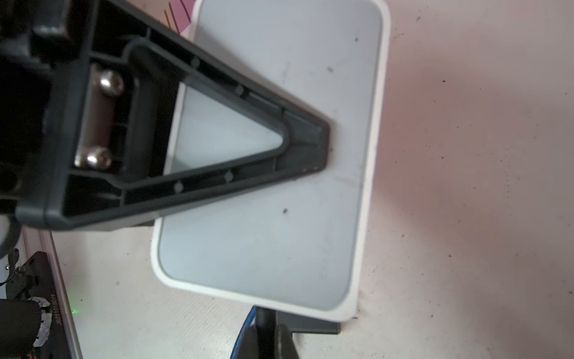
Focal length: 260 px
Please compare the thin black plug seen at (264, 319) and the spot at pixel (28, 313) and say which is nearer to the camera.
The closer one is the thin black plug seen at (264, 319).

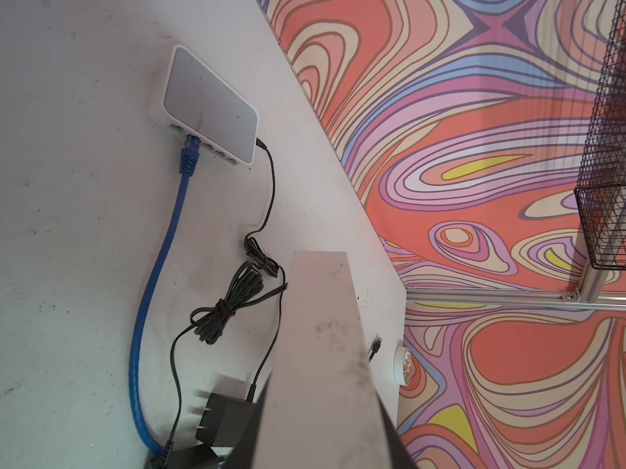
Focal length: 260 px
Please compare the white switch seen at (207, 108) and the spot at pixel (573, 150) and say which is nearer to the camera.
The closer one is the white switch seen at (207, 108).

